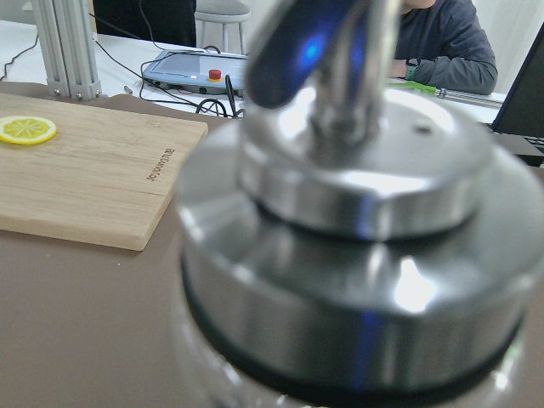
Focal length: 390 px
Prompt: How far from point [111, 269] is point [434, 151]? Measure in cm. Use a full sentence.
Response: The Euclidean distance from point [434, 151] to point [111, 269] measures 26.9 cm.

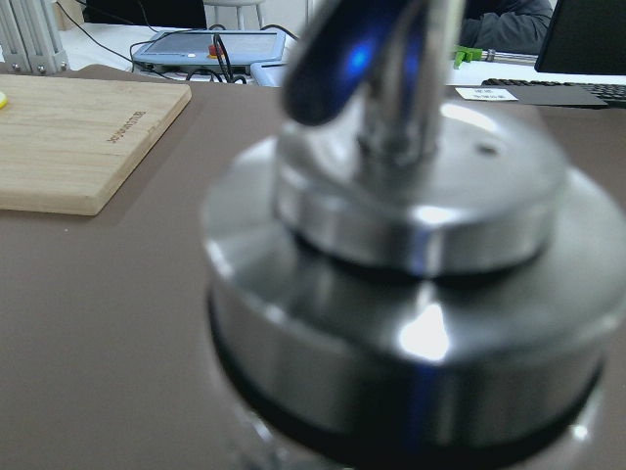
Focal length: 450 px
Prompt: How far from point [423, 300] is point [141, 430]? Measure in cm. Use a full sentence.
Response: The Euclidean distance from point [141, 430] to point [423, 300] measures 14.7 cm.

